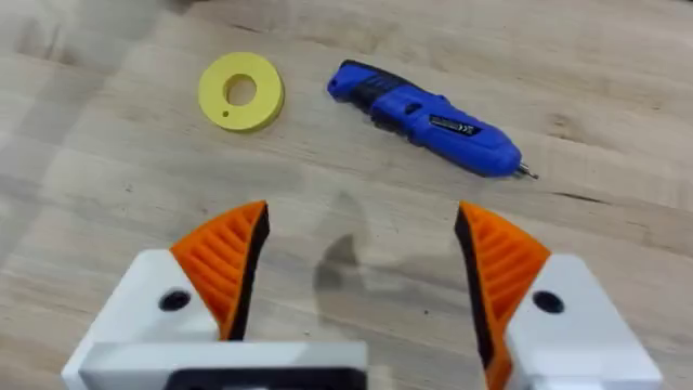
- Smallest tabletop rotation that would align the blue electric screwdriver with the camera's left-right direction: 31 degrees
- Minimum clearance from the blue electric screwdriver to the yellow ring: 2 in
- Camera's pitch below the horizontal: 81 degrees
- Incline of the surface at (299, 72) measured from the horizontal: 0 degrees
